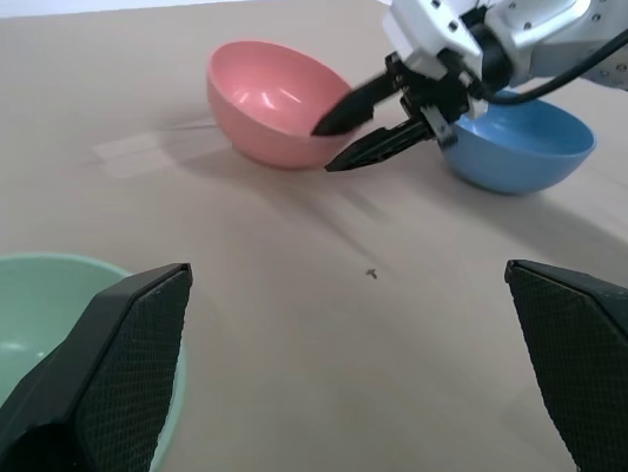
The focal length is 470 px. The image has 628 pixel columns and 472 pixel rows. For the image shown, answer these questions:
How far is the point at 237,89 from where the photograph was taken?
0.392m

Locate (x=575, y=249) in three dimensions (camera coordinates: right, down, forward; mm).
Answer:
(199, 10, 353)

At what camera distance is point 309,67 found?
0.412 m

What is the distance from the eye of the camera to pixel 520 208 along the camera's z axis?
0.386m

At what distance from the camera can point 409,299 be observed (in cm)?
28.4

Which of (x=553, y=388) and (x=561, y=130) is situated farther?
(x=561, y=130)

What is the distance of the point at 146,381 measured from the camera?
7.4 centimetres

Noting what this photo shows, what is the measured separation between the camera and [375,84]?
1.070ft

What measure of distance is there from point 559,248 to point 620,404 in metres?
0.317

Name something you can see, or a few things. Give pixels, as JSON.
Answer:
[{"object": "blue bowl", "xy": [519, 148]}]

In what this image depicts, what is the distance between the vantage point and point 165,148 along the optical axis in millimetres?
381

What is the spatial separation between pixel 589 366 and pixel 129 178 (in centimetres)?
33.1

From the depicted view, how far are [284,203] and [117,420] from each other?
0.930 ft

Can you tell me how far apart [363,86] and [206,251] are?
160mm

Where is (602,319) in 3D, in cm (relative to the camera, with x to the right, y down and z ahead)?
(4.4, 1.3, 7.0)

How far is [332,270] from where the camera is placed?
0.295m

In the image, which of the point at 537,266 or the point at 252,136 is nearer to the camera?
the point at 537,266

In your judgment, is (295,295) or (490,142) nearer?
(295,295)
